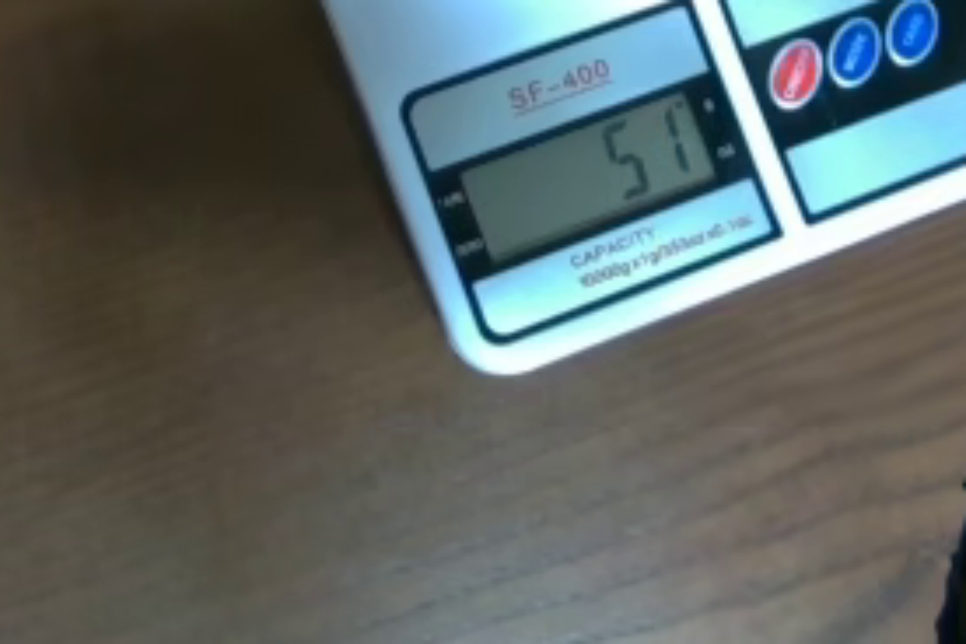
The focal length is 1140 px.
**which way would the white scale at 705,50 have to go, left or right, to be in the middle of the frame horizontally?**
Left.

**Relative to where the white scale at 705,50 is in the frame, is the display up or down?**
Down.

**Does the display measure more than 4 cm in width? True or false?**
False.

